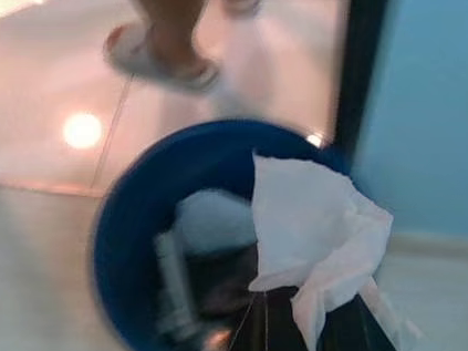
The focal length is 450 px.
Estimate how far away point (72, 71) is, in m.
0.911
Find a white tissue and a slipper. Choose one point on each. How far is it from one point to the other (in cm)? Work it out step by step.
White tissue: at (321, 231), depth ≈ 9.4 cm
Slipper: at (126, 51), depth ≈ 86.6 cm
Offset across the image ≈ 39.9 cm
Depth offset = 86.6 - 9.4 = 77.2 cm
Straight-line distance = √(offset across the image² + depth offset²) = √(39.9² + 77.2²) = 86.9 cm
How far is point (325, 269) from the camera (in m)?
0.081
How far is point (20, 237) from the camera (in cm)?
79.8
